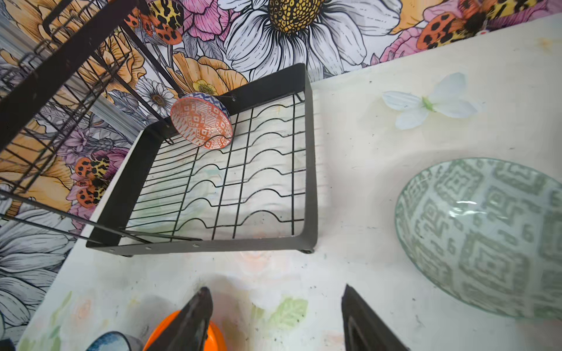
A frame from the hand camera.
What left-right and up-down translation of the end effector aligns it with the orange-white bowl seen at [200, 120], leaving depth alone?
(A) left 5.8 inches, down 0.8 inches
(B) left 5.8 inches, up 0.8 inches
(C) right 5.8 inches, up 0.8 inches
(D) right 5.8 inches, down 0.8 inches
(B) left 5.8 inches, up 0.8 inches
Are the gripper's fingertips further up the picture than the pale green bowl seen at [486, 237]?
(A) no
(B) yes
(A) no
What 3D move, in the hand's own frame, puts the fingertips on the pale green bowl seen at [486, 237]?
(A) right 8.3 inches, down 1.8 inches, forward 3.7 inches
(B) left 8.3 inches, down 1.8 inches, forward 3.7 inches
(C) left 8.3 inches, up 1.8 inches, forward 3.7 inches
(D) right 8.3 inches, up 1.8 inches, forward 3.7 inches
(A) right 8.3 inches, down 1.8 inches, forward 3.7 inches
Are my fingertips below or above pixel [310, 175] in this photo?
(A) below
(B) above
(A) below
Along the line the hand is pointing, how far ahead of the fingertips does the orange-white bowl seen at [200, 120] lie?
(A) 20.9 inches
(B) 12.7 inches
(B) 12.7 inches
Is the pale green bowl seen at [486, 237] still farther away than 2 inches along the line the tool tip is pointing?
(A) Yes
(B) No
(A) Yes
